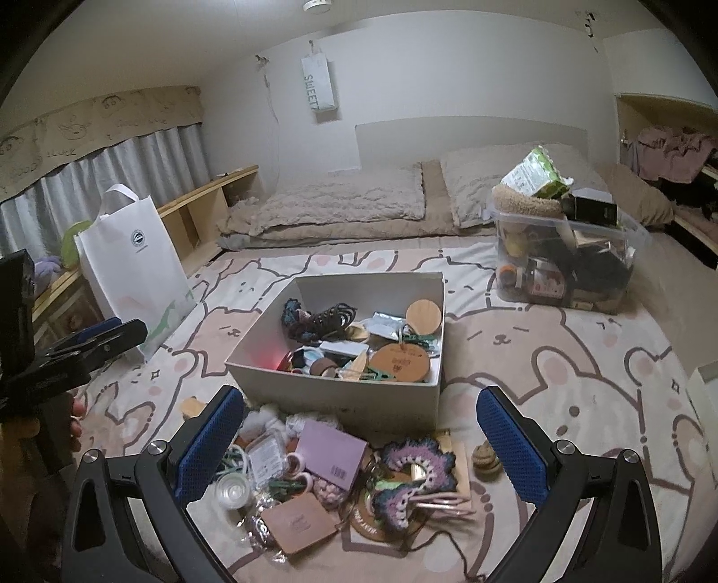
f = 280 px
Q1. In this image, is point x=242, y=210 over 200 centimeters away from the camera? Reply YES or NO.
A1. NO

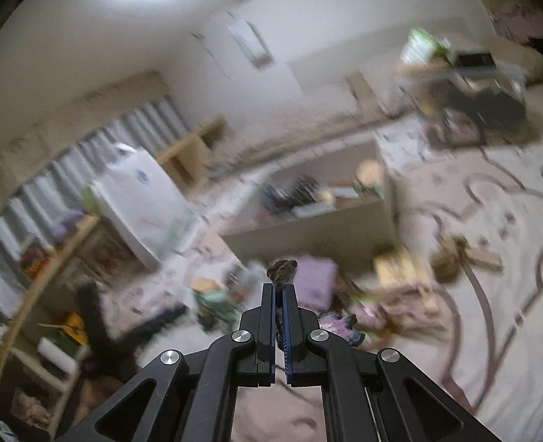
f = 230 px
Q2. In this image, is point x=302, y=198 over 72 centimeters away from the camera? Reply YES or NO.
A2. NO

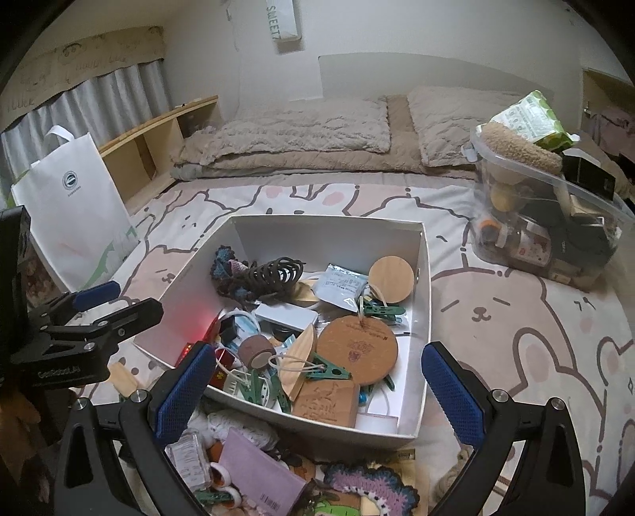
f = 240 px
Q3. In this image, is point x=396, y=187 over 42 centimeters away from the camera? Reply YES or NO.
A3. YES

